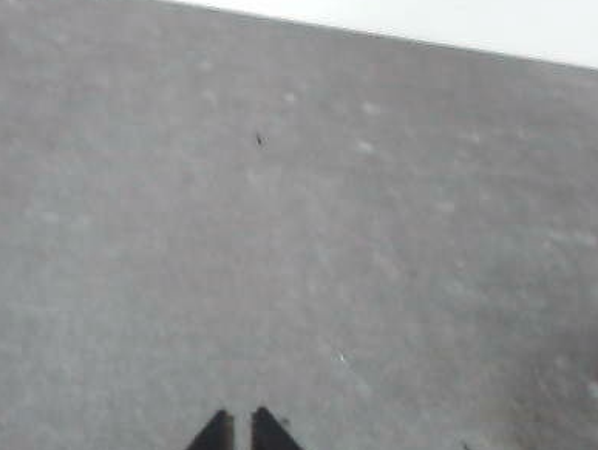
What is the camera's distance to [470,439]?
0.284m

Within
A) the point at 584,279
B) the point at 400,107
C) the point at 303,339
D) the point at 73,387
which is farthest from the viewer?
the point at 400,107

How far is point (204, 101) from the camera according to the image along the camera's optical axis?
51.5 cm

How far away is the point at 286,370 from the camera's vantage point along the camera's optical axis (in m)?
0.295

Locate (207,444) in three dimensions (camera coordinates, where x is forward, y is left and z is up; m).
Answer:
(0.105, 0.014, -0.034)

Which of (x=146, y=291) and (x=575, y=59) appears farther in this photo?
(x=575, y=59)

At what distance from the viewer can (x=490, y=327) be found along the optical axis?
1.152 ft

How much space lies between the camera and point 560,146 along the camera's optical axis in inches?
22.68

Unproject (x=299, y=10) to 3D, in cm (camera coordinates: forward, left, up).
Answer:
(71.6, 0.1, 21.4)

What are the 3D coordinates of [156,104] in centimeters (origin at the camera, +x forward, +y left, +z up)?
(49.3, 10.0, 8.5)

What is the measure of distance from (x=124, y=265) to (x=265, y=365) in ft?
0.293

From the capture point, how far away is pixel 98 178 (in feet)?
1.294

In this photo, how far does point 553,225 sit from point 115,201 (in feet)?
0.896

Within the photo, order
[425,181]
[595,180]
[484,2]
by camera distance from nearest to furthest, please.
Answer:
1. [425,181]
2. [595,180]
3. [484,2]

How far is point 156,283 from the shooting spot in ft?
1.067

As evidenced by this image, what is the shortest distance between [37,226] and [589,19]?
62.2 cm

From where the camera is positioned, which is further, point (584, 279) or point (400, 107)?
point (400, 107)

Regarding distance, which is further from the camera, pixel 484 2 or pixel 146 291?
pixel 484 2

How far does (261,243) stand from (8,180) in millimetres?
143

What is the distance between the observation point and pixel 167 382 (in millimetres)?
274

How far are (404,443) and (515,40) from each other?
22.95 inches

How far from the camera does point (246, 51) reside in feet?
2.028

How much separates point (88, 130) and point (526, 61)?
1.619 feet
